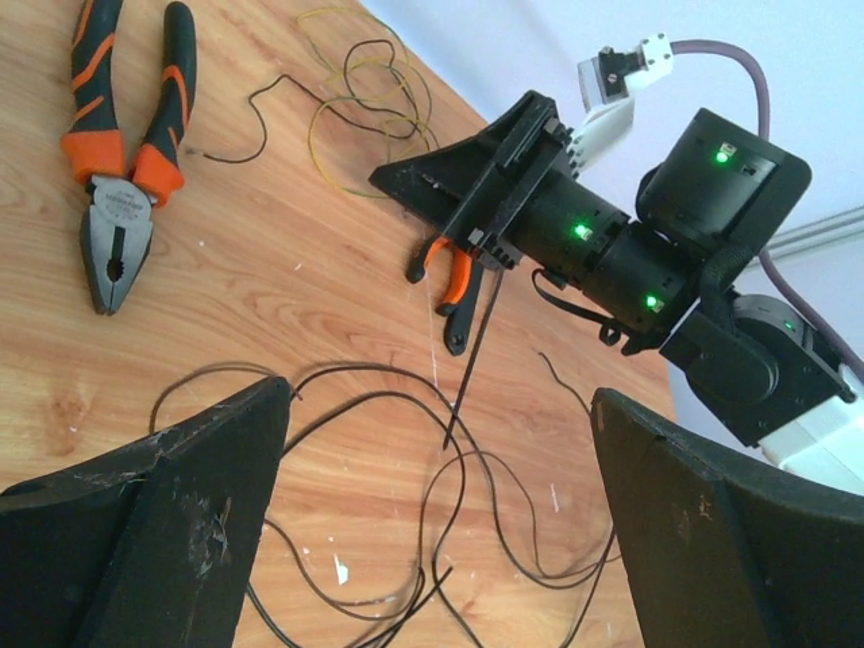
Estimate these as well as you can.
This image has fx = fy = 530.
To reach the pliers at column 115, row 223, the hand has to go left.
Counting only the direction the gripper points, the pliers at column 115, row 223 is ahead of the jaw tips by 115 mm.
